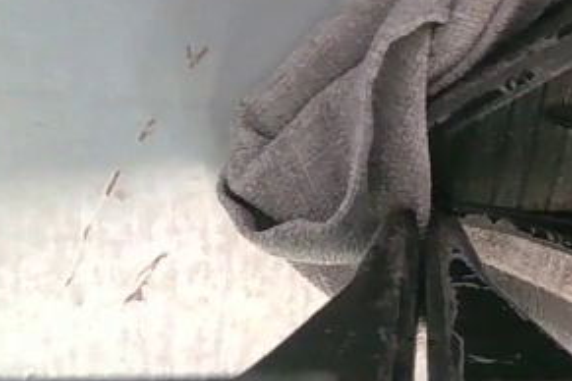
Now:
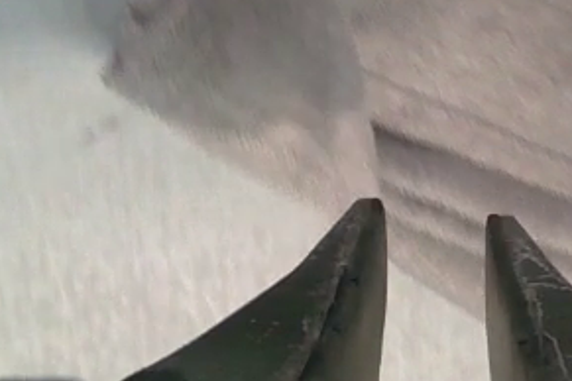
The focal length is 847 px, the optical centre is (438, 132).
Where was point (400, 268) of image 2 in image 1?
hidden
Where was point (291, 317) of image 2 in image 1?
on the gripper
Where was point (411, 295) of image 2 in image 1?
out of view
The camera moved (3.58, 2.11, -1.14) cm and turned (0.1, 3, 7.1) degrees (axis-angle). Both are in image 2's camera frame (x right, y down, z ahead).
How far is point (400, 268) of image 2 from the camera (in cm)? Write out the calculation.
Same point in image 1: hidden, so can't triangulate
Depth by eye ≈ 22.2 cm
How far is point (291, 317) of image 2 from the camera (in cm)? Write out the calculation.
Same point in image 1: it moves with the camera, so can't triangulate
Depth by eye ≈ 9.4 cm
